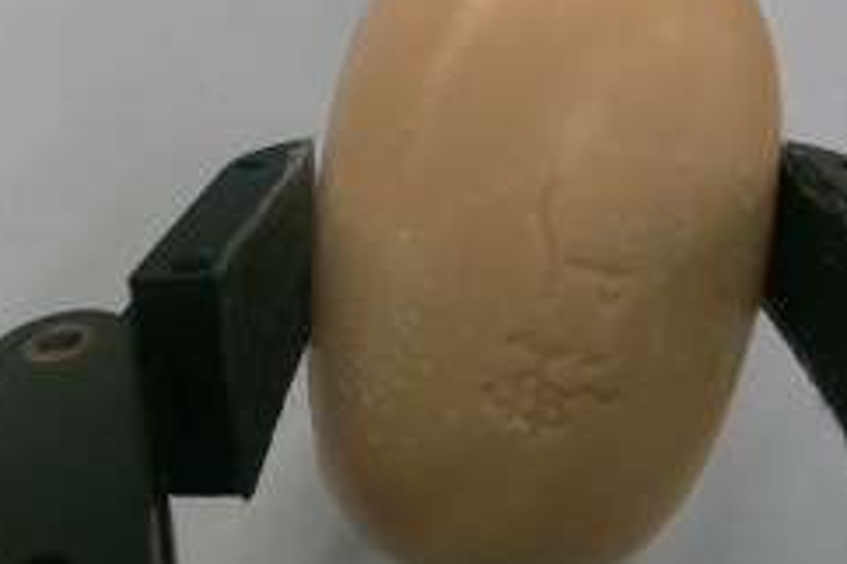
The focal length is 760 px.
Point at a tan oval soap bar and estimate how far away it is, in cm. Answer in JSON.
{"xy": [551, 152], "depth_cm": 8.2}
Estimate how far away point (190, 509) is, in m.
0.148
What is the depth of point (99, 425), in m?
0.061
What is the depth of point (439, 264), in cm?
8.4
